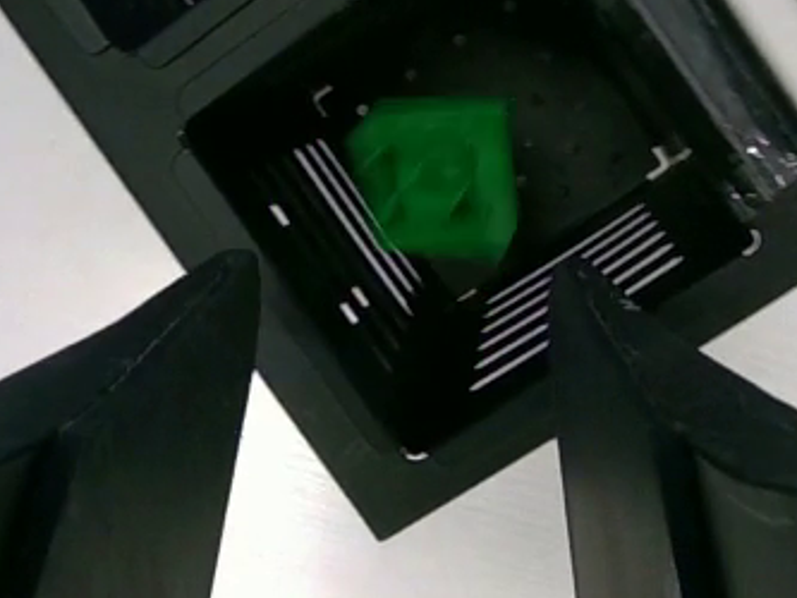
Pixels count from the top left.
If someone slid the black slatted plastic bin seen at x=364, y=470 over to the green toy brick seen at x=434, y=178, would it travel up or down in the frame?
Answer: up
At a 5.4 centimeters opening, is the green toy brick seen at x=434, y=178 too wide for the gripper fingers? Answer yes or no.
Answer: no
